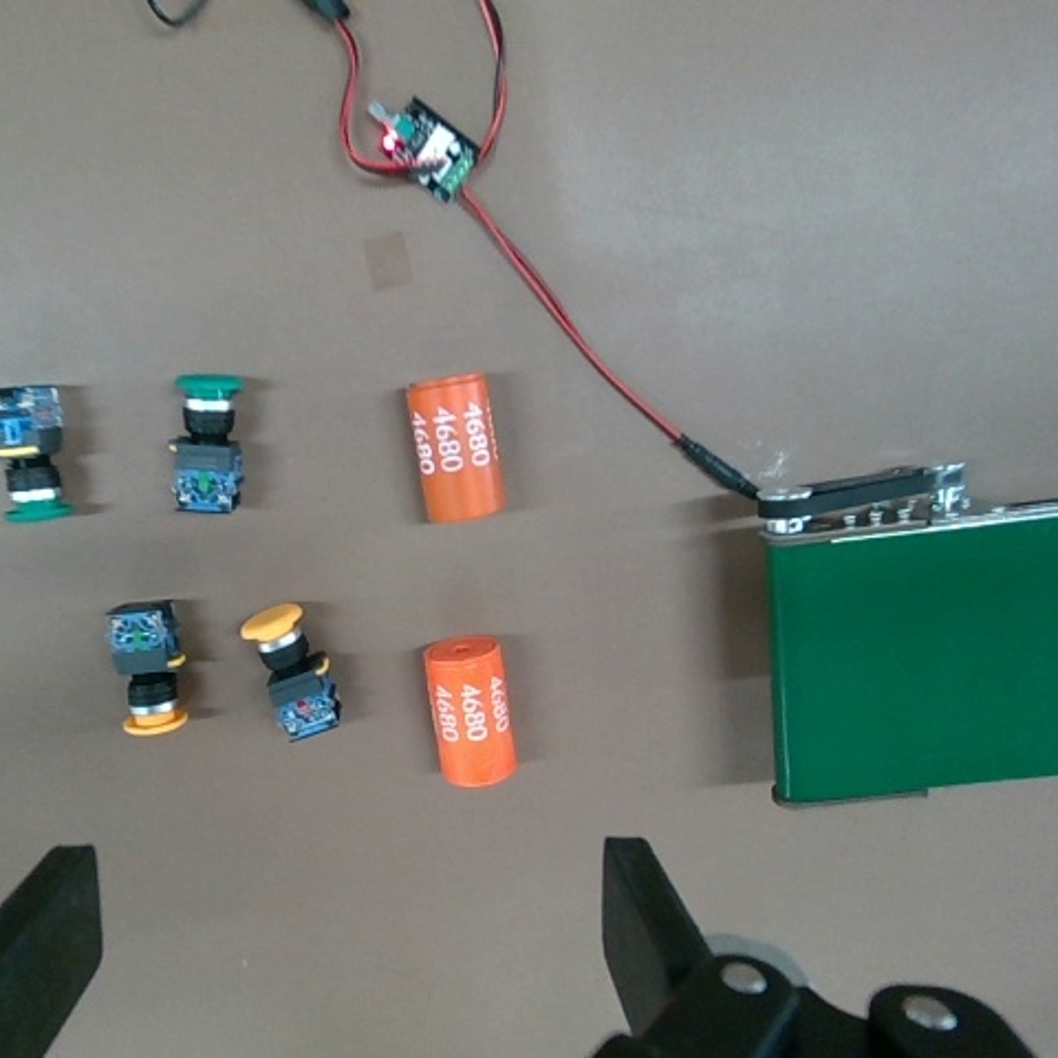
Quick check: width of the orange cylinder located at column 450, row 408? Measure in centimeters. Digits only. 4.3
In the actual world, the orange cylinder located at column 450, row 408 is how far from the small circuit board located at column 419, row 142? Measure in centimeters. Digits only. 14.8
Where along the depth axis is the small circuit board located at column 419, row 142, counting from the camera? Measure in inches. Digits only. 18.5
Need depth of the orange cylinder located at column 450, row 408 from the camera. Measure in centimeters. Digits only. 46.9
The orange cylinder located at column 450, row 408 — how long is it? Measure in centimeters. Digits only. 7.9
